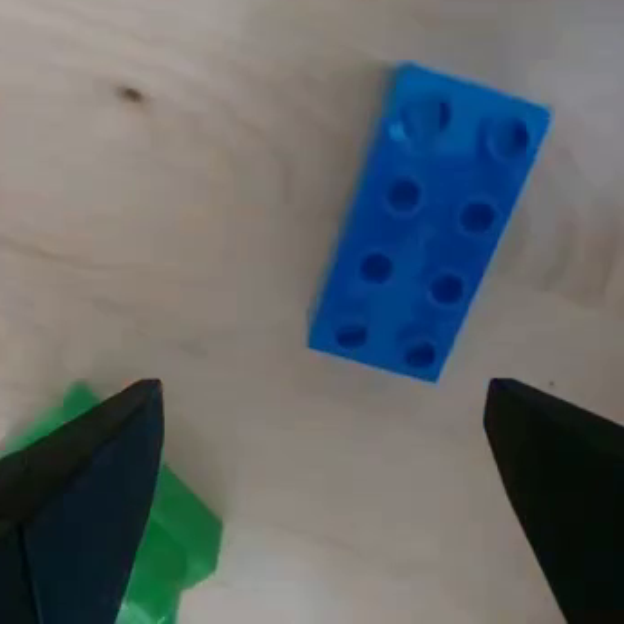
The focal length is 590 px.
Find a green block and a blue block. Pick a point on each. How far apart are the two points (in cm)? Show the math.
Green block: at (181, 530), depth ≈ 15.9 cm
Blue block: at (429, 217), depth ≈ 11.8 cm
Offset in the image plane ≈ 9.7 cm
Depth offset = 15.9 − 11.8 = 4.1 cm
Total distance = √(offset in the image plane² + depth offset²) = √(9.7² + 4.1²) = 10.5 cm
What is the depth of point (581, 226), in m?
0.137
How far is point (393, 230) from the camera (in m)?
0.120
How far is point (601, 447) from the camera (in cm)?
7.5
